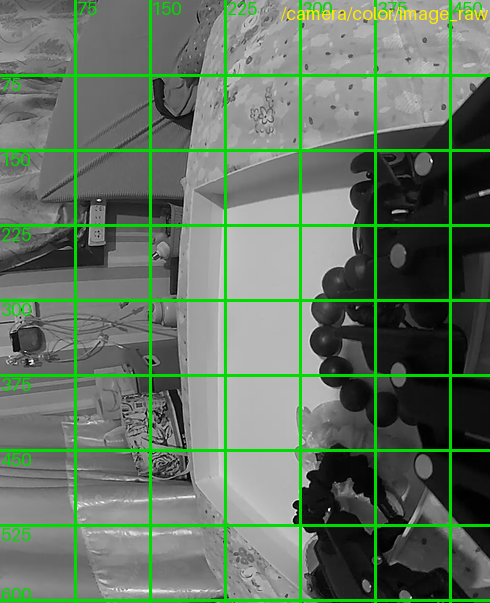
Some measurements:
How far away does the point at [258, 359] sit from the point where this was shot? 249 millimeters
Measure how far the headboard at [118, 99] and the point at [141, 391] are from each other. 988 millimeters
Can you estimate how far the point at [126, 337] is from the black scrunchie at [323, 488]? 1040 millimeters
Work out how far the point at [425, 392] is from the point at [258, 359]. 191 millimeters
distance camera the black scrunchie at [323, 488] 140 millimeters
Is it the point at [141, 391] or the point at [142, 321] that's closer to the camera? The point at [141, 391]
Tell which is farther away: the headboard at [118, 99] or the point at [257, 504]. The headboard at [118, 99]
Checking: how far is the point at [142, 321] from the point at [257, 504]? 916 millimeters
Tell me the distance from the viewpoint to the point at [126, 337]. 1058 millimeters
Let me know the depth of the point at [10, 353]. 809 millimeters
